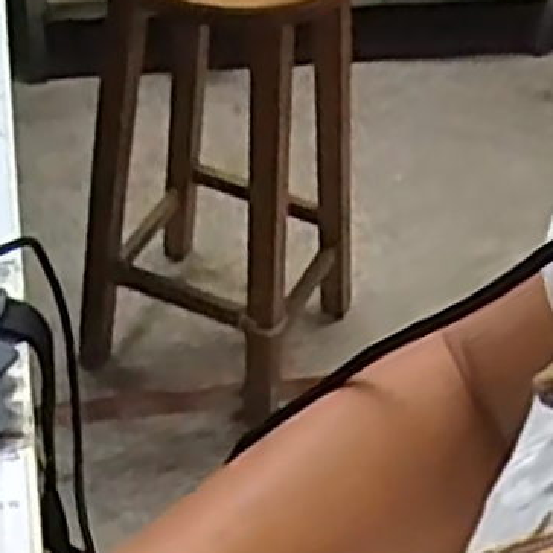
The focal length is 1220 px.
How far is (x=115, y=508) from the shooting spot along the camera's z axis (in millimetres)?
1522

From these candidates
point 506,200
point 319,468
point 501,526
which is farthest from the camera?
point 506,200

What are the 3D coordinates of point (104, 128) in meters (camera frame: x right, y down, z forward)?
(-0.212, -0.181, 1.502)

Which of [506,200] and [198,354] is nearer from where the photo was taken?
[198,354]

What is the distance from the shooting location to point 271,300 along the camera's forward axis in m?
1.501

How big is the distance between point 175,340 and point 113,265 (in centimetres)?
16.2

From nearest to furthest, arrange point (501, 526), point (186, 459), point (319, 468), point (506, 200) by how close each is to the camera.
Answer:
point (501, 526) → point (319, 468) → point (186, 459) → point (506, 200)

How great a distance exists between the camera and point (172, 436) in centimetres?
163.2

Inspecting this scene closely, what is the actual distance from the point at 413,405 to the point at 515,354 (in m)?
0.040

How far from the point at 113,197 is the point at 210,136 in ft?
1.894

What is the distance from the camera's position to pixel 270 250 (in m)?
1.478

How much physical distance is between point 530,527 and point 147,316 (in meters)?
1.514

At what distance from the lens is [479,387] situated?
42.6cm

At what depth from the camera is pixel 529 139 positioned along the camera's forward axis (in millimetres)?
2171

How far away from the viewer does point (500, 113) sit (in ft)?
7.147

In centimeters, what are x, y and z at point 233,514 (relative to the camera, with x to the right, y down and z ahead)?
(-1.4, 7.8, 39.9)

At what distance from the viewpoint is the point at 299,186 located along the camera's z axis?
169.0cm

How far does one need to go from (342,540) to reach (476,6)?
74.89 inches

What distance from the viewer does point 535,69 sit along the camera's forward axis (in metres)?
2.251

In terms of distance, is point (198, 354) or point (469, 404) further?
point (198, 354)

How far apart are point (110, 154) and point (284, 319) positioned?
0.299 metres

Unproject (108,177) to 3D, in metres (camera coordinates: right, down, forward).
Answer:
(-0.212, -0.125, 1.544)

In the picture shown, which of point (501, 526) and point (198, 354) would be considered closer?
point (501, 526)
